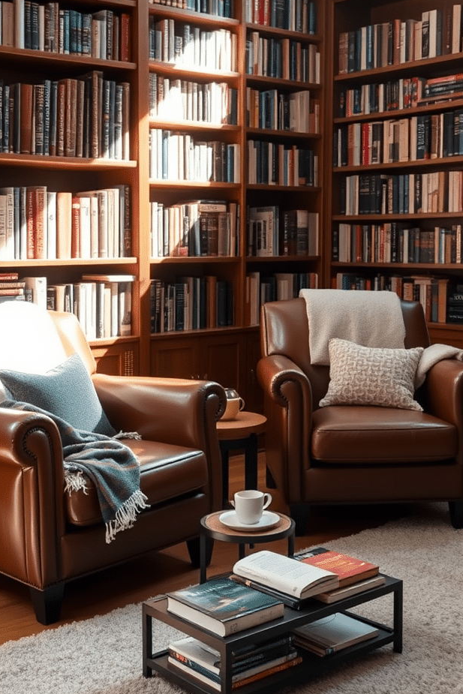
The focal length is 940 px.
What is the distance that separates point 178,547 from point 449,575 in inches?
39.9

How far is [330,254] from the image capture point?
556 cm

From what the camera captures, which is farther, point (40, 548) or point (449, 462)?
point (449, 462)

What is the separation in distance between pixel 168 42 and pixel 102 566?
9.13 feet

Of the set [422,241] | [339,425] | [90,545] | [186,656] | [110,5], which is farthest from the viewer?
[422,241]

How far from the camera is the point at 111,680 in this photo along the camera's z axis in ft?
8.18

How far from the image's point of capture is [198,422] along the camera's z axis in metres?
3.38

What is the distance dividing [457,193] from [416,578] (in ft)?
8.15

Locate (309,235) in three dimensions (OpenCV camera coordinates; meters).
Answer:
(0.46, -0.66, 5.55)

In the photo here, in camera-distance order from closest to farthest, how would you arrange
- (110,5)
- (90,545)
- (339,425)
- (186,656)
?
(186,656) < (90,545) < (339,425) < (110,5)

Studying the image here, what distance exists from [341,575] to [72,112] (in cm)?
266

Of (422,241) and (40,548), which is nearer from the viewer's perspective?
(40,548)

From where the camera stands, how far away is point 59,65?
4.38 m

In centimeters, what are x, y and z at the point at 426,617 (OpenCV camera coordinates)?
(59, 82, 291)

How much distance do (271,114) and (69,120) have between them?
1371mm

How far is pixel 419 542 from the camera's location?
363cm

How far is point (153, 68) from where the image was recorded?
4608 millimetres

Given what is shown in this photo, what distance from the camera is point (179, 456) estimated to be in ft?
10.6

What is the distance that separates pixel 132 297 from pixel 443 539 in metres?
1.92

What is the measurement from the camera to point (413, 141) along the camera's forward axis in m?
5.19

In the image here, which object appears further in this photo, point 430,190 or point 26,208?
point 430,190

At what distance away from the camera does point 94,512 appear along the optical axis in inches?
113

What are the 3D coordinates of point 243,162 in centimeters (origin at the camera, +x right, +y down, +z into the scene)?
(6, -99, 504)
